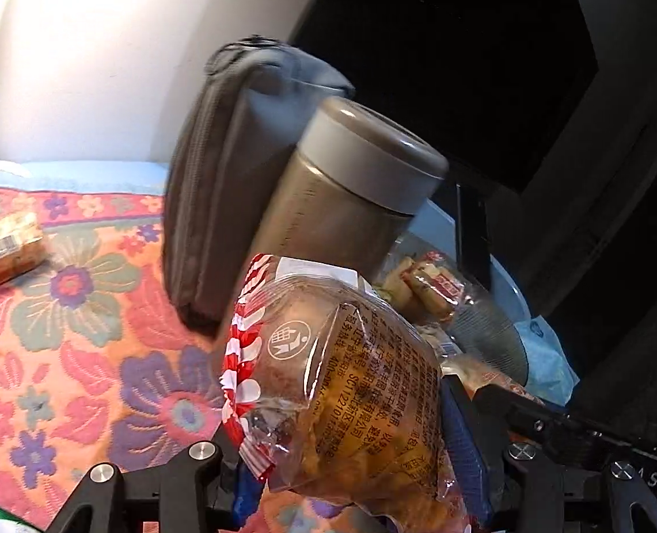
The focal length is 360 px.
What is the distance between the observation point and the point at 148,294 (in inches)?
10.78

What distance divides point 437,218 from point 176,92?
472mm

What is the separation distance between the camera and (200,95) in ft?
0.60

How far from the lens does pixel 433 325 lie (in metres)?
0.35

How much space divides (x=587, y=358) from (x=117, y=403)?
2298 mm

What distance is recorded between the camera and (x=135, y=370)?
0.22 metres

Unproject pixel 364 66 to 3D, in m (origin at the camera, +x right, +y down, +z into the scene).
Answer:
(0.043, -0.271, 0.422)

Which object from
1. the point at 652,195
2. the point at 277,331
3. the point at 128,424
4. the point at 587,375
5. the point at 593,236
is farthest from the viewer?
the point at 587,375

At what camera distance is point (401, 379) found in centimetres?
9.6

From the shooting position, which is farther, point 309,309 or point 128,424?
point 128,424

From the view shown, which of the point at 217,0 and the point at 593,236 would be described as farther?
the point at 593,236

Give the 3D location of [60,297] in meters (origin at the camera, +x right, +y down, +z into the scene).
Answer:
(-0.219, 0.020, 0.226)

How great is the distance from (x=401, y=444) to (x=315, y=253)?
4.04 inches

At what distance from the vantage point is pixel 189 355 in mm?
249

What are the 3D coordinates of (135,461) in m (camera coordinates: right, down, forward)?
(-0.121, 0.116, 0.169)

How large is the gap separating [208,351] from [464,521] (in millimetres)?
224

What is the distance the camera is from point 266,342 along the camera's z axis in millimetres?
87

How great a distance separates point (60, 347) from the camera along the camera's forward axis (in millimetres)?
198

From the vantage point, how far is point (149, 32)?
0.33 m

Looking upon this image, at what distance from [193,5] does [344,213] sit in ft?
1.32

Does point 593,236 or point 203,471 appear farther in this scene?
point 593,236

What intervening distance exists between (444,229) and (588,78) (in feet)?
2.59

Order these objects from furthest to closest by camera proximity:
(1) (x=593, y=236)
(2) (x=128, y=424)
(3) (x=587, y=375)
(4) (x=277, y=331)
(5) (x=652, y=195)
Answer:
1. (3) (x=587, y=375)
2. (1) (x=593, y=236)
3. (5) (x=652, y=195)
4. (2) (x=128, y=424)
5. (4) (x=277, y=331)
